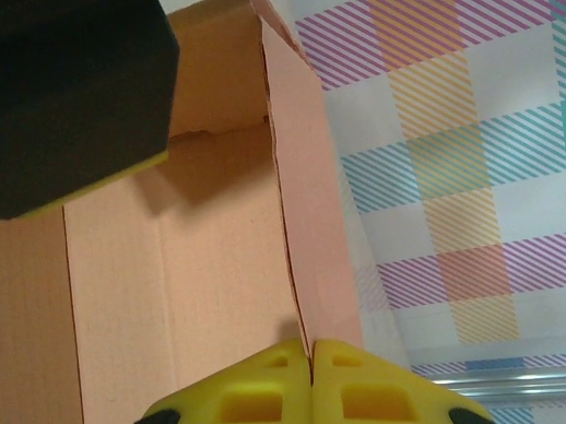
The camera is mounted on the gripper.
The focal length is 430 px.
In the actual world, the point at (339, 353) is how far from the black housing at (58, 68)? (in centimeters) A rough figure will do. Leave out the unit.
7

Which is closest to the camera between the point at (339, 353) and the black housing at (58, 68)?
black housing at (58, 68)

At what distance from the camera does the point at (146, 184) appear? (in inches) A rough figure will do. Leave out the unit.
7

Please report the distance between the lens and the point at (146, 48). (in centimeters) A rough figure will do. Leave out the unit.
6

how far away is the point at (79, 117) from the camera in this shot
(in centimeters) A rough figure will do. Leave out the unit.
7

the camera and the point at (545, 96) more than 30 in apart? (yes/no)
No

